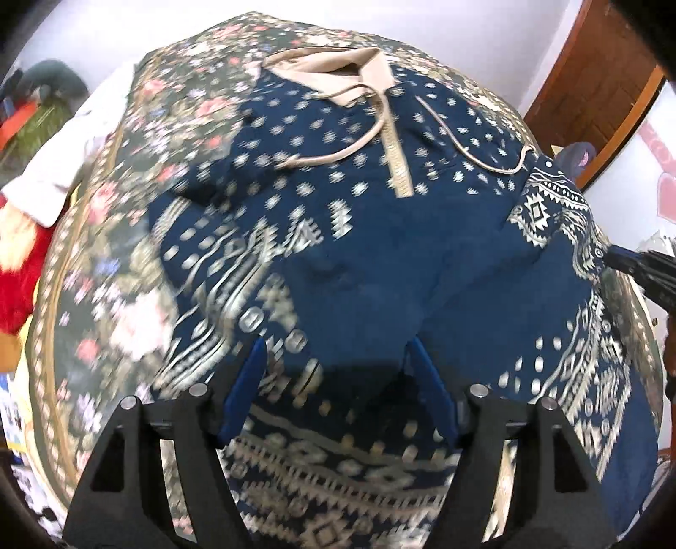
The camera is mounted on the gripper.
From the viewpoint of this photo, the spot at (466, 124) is 9.2 inches away.
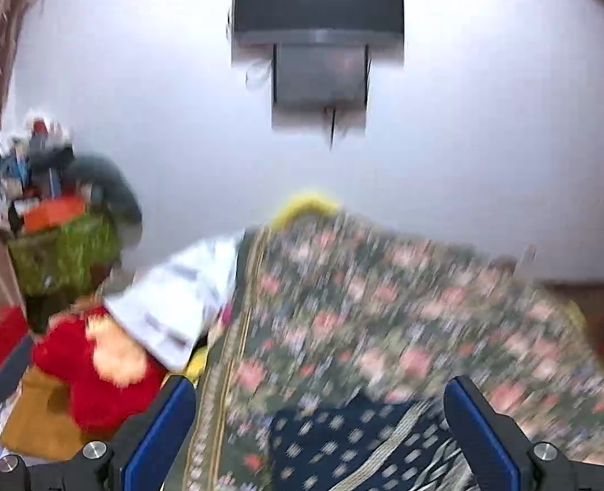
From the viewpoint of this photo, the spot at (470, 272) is 30.5 inches away.
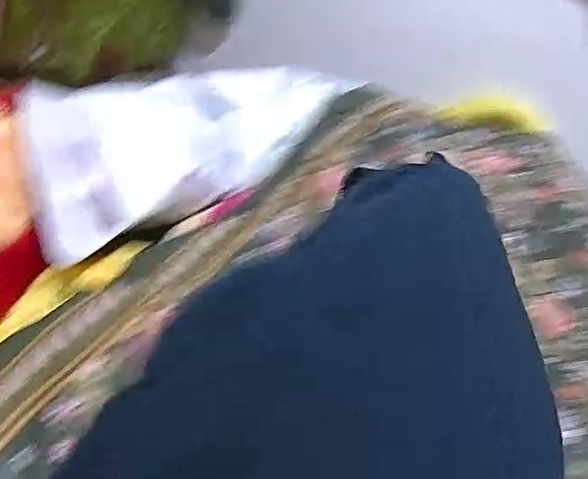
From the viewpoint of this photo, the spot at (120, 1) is 50.7 inches away.
